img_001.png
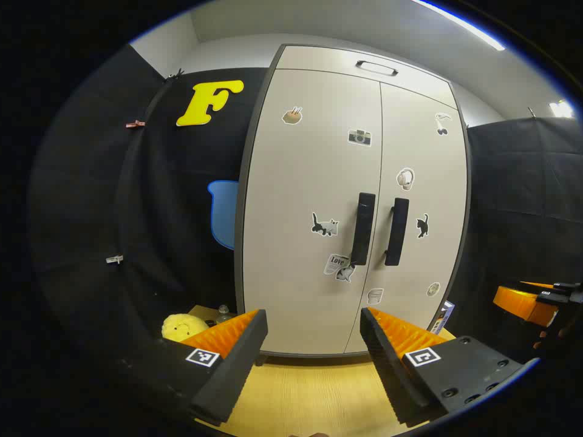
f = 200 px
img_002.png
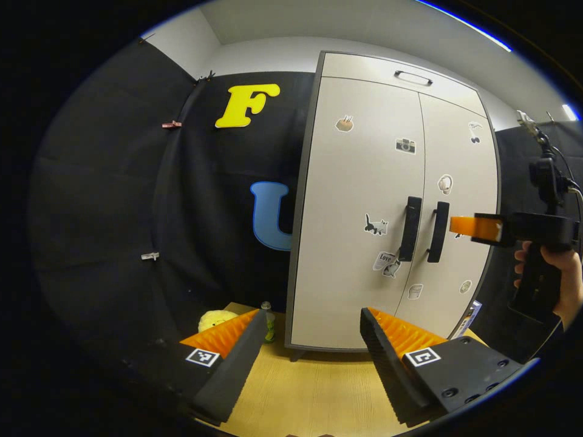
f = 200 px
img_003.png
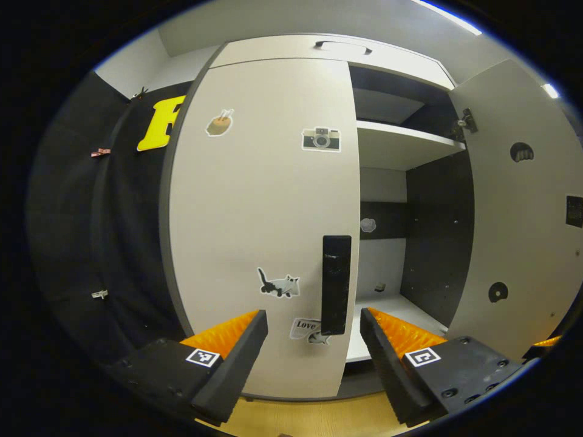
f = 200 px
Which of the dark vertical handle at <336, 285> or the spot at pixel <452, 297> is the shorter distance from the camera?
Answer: dark vertical handle at <336, 285>
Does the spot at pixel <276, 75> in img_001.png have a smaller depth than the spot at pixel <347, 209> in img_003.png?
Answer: no
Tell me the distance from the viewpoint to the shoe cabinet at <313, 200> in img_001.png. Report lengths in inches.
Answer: 14.2
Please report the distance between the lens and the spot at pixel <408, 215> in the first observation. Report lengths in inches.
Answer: 13.9
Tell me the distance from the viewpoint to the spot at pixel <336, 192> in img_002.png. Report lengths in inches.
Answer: 15.2
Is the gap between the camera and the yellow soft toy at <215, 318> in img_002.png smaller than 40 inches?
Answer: yes
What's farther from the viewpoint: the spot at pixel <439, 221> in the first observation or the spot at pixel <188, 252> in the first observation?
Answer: spot at pixel <188, 252> in the first observation
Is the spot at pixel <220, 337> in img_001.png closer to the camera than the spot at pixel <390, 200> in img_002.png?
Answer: yes
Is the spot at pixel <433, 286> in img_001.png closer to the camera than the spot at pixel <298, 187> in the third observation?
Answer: no
